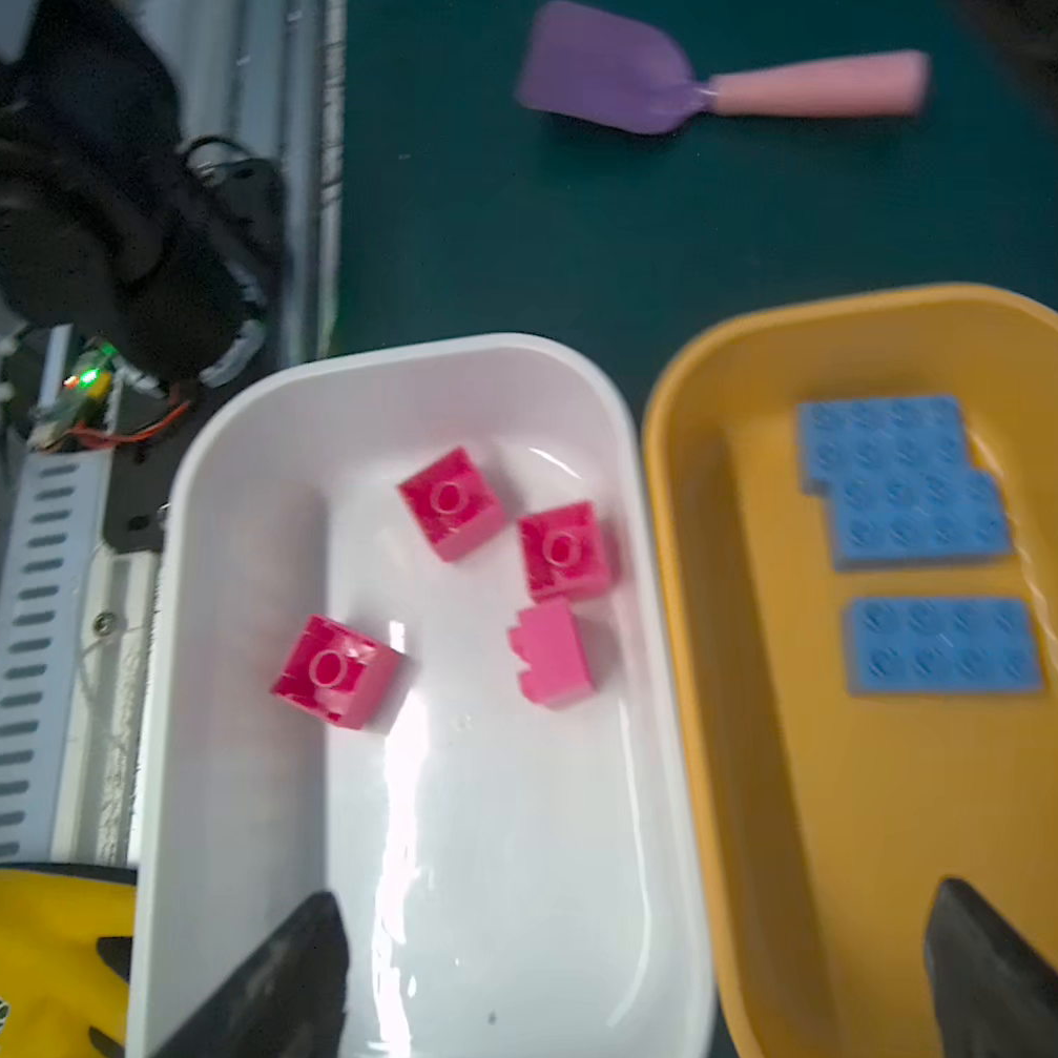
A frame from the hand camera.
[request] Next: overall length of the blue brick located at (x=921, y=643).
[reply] 6.8 cm
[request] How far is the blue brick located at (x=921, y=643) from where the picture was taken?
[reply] 25.8 cm
